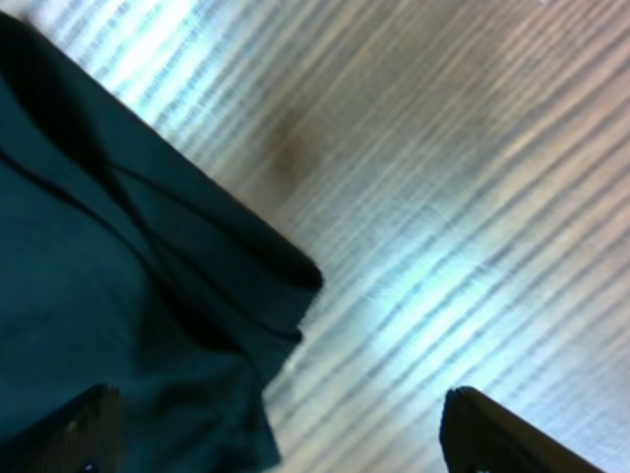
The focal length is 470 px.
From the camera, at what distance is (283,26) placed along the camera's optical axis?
131 mm

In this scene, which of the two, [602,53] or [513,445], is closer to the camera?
[513,445]

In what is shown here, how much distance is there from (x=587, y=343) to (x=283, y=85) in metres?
0.147

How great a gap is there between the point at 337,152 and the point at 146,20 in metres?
0.066

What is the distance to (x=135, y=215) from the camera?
144 mm

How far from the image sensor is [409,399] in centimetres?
18.0

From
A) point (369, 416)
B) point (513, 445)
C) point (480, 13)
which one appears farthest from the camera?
point (369, 416)

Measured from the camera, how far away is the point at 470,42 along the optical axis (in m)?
0.138

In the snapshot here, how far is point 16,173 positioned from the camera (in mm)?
136

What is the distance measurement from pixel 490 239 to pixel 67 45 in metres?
0.144

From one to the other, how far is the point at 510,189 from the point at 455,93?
3.7 cm

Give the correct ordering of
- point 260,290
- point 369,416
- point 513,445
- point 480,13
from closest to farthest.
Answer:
point 513,445 → point 480,13 → point 260,290 → point 369,416

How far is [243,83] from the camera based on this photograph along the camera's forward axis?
13.5 cm

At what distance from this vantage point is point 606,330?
0.179 metres

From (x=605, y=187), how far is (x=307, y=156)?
0.099 m

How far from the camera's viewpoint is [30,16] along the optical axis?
4.81 inches

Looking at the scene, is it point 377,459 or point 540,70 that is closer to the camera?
point 540,70

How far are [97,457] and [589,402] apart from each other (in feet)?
0.609

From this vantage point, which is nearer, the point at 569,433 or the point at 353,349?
the point at 353,349

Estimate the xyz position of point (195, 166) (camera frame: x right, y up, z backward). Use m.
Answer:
(-0.037, 0.022, -0.141)

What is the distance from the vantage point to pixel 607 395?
18.9 cm

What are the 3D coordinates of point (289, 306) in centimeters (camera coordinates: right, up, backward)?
(-0.9, -2.4, -16.0)

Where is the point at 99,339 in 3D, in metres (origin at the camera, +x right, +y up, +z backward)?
(-0.076, -0.036, -0.157)
